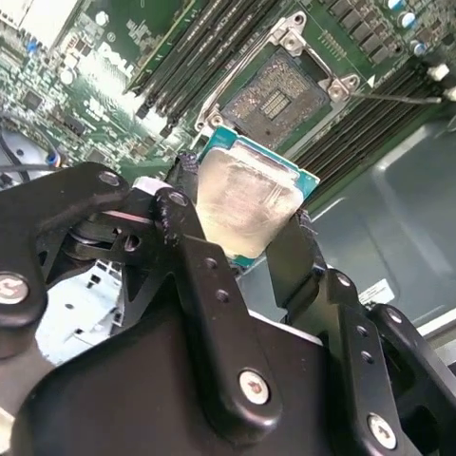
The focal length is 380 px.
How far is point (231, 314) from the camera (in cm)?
7.5
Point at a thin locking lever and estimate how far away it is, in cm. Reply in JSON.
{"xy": [405, 99], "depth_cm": 26.0}
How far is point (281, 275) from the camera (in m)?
0.14
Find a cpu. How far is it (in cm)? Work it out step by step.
Position in the image: (247, 195)
Opposite edges: (199, 157), (283, 225)
Size in the image = √((283 − 199)² + (225 − 157)²) = 108 px
Actual size ≈ 4.3 cm
Depth = focal length × actual size ÷ size in the image = 380 × 4.3 ÷ 108 = 15.1 cm
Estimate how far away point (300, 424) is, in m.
0.07
